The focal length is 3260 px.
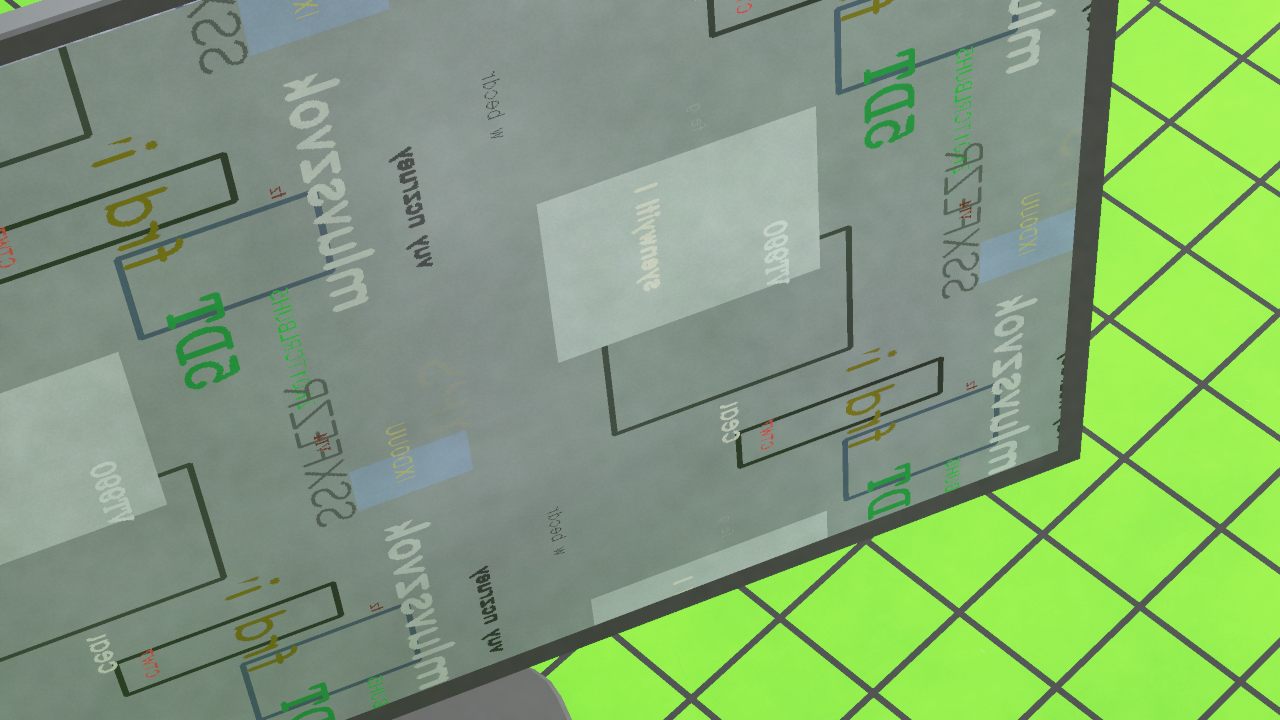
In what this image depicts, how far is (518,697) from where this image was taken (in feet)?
3.92

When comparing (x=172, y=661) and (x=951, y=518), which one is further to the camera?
(x=951, y=518)

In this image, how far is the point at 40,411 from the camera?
2.805ft

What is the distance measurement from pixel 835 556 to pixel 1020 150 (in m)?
0.33

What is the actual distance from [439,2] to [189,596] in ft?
0.76

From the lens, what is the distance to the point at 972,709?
119.1cm

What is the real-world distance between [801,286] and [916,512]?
0.486 feet

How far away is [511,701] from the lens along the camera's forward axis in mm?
1194

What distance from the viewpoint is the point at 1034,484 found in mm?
1248

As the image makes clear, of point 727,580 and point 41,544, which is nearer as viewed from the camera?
point 41,544

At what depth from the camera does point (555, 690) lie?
119.7 centimetres

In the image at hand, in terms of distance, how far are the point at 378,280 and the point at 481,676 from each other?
212 mm

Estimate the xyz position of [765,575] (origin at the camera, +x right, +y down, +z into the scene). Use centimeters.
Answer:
(4.1, 7.0, 106.1)

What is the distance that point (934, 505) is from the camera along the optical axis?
1.07 metres

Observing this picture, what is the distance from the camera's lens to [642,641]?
1.22m

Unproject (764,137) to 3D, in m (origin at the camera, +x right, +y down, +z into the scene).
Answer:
(0.034, -0.060, 0.886)

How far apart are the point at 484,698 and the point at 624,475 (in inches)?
9.27

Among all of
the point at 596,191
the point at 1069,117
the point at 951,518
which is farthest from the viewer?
the point at 951,518

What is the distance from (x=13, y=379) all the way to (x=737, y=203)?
0.20 meters

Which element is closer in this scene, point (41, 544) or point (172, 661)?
point (41, 544)

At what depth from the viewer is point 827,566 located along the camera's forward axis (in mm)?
1232

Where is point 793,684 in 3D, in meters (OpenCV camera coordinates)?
(0.057, 0.120, 1.202)

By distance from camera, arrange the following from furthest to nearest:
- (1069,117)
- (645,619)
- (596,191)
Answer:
(645,619)
(1069,117)
(596,191)
